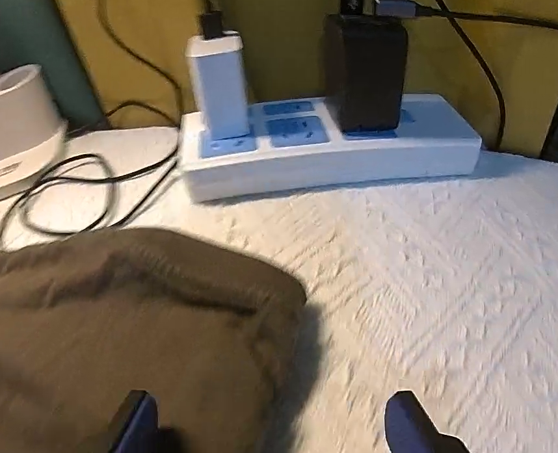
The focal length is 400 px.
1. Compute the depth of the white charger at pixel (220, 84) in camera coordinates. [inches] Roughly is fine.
8
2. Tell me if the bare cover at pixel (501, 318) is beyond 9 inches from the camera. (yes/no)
no
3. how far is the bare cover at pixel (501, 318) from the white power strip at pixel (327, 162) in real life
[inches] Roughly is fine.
5
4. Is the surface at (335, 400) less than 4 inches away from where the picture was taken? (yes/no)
no
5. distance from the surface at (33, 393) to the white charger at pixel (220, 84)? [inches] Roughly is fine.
7
